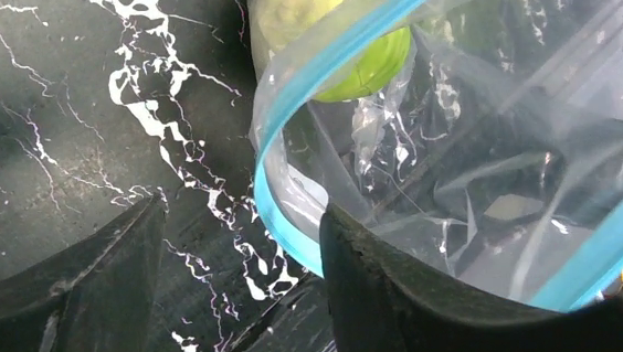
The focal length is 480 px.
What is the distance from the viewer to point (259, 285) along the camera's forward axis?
0.37m

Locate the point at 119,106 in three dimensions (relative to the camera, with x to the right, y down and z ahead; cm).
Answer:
(-11.6, -4.2, 27.5)

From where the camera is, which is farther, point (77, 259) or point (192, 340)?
point (192, 340)

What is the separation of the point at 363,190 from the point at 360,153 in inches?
1.28

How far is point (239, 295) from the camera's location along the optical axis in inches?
14.07

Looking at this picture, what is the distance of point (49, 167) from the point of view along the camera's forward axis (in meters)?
0.26

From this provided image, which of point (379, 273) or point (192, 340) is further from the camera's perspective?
point (192, 340)

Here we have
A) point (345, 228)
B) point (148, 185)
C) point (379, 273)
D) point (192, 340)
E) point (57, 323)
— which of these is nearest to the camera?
point (57, 323)

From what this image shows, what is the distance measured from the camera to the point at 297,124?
36.3 centimetres

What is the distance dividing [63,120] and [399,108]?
0.28 meters

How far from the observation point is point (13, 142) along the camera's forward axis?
0.794 ft

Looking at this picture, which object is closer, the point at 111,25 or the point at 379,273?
the point at 379,273

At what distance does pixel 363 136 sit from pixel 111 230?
1.031ft

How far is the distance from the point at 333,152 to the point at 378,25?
0.27 m

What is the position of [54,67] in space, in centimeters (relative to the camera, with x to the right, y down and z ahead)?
(-14.3, -6.0, 24.8)

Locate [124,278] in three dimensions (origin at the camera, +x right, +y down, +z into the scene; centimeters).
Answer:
(-4.1, 2.3, 10.1)

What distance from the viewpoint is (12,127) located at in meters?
0.24

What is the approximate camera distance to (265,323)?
1.249 feet

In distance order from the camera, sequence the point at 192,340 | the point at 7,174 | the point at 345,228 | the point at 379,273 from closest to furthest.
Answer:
the point at 379,273 < the point at 345,228 < the point at 7,174 < the point at 192,340

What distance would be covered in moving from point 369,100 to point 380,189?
0.261 ft

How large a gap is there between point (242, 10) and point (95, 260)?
260 mm

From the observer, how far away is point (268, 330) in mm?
383

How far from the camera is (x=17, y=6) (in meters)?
0.23
